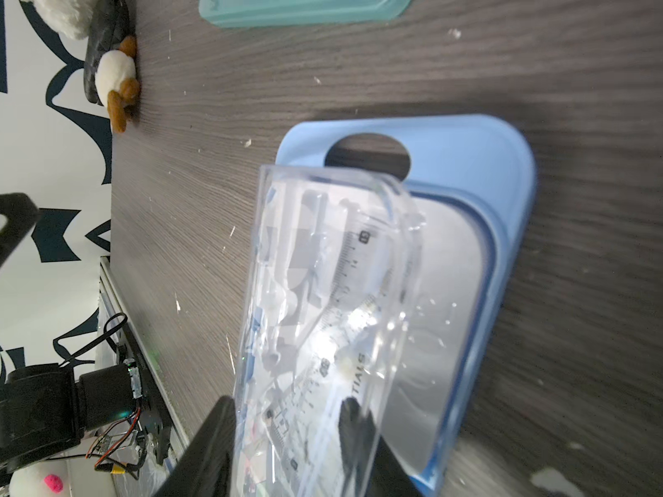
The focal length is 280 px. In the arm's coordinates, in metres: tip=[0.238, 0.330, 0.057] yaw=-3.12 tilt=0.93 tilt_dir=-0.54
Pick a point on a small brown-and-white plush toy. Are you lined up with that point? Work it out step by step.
Small brown-and-white plush toy: pixel (117, 83)
Where the gripper would land, going straight down: (372, 371)
Gap right in the picture ≈ -0.332 m
Gap up in the picture ≈ 0.234 m
Picture right, in the arm's axes = (cos(yaw), sin(yaw)) = (cos(-3.12), sin(-3.12)) = (-1.000, -0.022)
Picture up, in the arm's axes = (-sin(yaw), cos(yaw)) = (0.022, -1.000)
Move = gap right × picture right + gap up × picture up = -0.332 × (-1.000, -0.022) + 0.234 × (0.022, -1.000) = (0.337, -0.227) m
Target = tip + move = (0.238, 0.330) + (0.337, -0.227) = (0.575, 0.103) m
Distance to move = √(0.337² + (-0.227)²) = 0.406 m
Lined up (within 0.02 m)? 0.406 ≥ 0.02, so no
